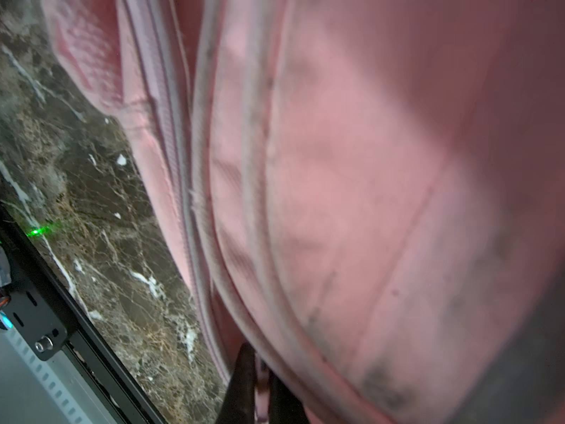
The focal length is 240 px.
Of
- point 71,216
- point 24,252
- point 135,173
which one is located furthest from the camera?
point 24,252

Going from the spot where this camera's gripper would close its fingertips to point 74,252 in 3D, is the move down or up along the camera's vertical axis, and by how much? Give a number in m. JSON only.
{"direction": "up", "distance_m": 0.023}

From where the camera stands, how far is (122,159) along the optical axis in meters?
0.14

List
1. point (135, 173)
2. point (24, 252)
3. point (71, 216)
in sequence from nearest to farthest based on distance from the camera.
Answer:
point (135, 173)
point (71, 216)
point (24, 252)

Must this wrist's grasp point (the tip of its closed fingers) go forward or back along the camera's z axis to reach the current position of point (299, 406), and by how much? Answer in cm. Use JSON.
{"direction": "back", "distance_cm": 3.1}

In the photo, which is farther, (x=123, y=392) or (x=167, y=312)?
(x=123, y=392)

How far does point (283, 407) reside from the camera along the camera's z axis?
0.196 ft

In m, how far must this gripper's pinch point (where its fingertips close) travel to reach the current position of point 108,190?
0.14

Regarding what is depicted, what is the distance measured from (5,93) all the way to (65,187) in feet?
0.25

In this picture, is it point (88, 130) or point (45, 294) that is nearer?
point (88, 130)

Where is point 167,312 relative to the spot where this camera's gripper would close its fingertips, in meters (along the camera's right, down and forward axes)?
(-0.074, 0.015, 0.071)

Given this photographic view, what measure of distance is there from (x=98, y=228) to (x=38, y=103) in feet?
0.30

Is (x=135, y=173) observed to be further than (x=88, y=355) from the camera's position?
No

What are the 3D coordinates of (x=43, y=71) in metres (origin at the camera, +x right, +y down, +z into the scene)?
(-0.160, -0.088, 0.146)

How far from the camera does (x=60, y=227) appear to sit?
17.3 cm

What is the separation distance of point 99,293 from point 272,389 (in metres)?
0.19

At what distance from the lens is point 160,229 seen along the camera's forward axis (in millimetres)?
150

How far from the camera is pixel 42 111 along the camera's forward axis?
153 millimetres

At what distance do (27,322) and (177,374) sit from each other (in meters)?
0.16

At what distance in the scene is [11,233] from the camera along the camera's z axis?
187 mm

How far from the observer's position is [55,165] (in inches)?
6.32

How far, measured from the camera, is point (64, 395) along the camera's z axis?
0.721ft

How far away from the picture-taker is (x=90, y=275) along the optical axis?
17.6 centimetres

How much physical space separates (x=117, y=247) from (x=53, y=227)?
68 millimetres

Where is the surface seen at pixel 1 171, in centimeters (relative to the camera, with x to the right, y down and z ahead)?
(-23.4, -3.2, 17.6)

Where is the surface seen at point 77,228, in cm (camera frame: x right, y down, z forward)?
(-15.9, 1.2, 16.8)

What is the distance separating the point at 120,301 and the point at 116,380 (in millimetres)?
84
